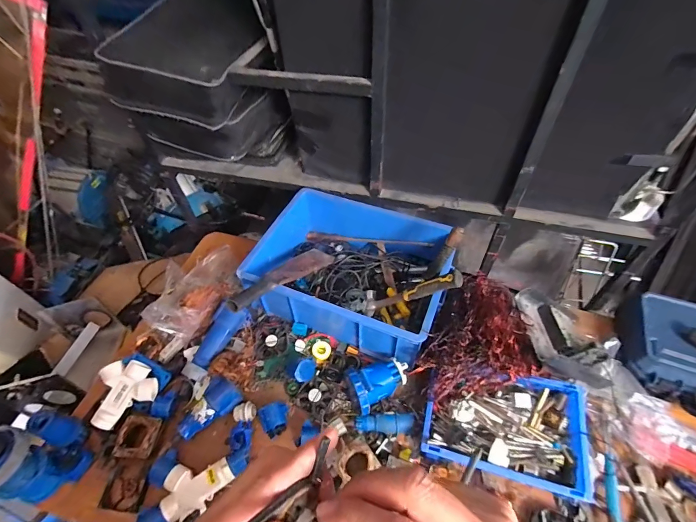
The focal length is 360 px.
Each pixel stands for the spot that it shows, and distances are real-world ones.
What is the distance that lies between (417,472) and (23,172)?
175.1 cm

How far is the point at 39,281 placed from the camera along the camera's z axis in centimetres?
150.8

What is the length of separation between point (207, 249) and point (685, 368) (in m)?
1.294

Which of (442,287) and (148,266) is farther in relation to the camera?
(148,266)

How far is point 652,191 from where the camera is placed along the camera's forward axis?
0.874 metres

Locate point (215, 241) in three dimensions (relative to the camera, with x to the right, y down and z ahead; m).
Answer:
(-0.441, -0.066, 1.201)

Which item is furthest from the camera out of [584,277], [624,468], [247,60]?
[584,277]

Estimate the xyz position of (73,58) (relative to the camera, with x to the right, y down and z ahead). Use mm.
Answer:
(-1326, -978, 1742)

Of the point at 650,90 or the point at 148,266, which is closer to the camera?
the point at 650,90

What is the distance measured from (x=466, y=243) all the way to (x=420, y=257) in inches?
13.82

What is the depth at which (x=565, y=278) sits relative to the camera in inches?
54.55

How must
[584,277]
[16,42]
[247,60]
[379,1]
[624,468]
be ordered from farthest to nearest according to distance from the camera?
[584,277]
[16,42]
[247,60]
[624,468]
[379,1]

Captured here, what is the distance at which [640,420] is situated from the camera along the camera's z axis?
2.656 ft

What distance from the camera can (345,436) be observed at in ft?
2.726

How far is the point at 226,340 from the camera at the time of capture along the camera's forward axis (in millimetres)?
918

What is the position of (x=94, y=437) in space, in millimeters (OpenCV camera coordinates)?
(-586, 410, 834)

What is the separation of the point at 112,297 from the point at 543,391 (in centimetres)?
146.2

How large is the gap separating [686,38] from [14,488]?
1460 millimetres

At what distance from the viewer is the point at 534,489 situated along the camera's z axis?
0.751 meters

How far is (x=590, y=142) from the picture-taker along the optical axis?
2.706ft

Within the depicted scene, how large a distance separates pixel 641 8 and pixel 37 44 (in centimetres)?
167.4

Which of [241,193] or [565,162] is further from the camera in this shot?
[241,193]

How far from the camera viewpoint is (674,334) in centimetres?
82.1
